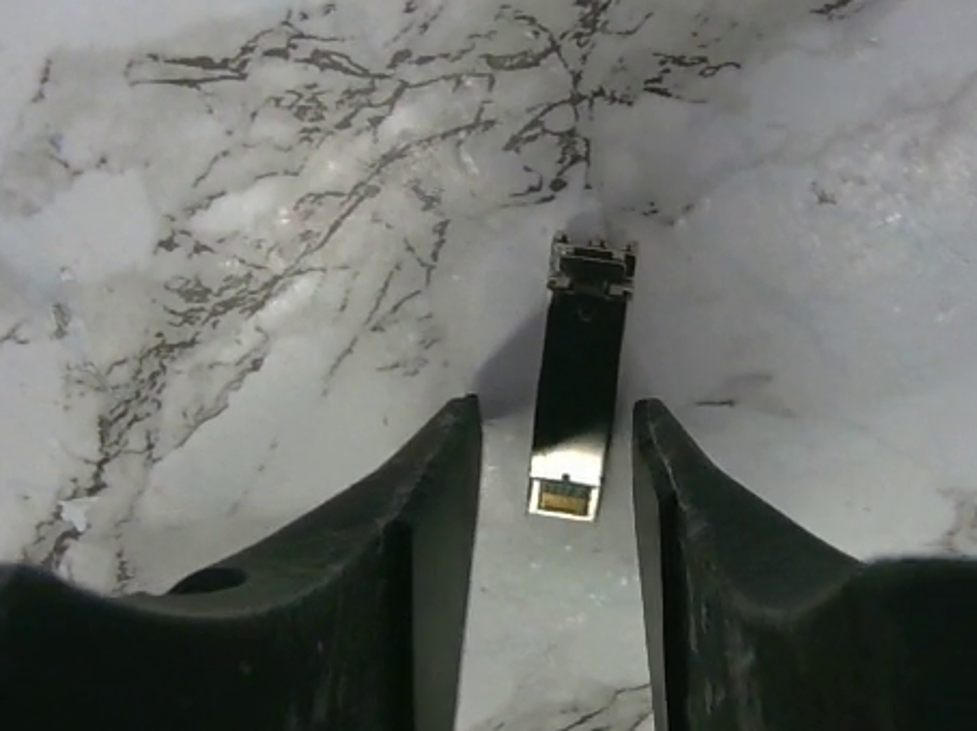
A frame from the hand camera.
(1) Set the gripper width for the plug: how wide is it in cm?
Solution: 1.3 centimeters
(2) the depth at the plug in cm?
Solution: 14.4 centimeters
